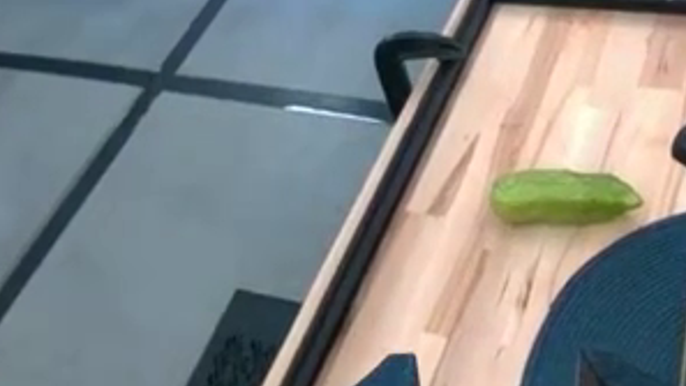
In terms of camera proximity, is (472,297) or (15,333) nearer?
(472,297)

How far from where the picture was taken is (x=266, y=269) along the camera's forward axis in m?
1.818

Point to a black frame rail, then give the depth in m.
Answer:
(442, 86), 0.791 m

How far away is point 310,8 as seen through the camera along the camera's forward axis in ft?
8.006

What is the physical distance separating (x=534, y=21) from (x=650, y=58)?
0.140 m

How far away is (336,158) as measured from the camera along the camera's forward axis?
198.2cm

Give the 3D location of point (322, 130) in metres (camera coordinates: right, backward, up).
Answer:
(-0.050, -2.067, 0.165)

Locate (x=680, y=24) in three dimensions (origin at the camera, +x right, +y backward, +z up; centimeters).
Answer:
(35.1, -75.8, 17.6)

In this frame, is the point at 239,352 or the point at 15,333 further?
the point at 15,333

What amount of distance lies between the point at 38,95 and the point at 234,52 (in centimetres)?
68.0

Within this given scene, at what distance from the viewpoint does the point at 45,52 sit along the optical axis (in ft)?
8.951

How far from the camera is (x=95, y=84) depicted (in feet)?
8.236

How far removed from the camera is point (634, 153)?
2.207 feet

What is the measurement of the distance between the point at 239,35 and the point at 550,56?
1786 mm

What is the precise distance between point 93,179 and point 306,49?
0.719 m

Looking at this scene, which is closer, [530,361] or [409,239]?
[530,361]

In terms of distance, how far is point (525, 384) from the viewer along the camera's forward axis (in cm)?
56.6

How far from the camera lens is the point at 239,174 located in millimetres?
2057
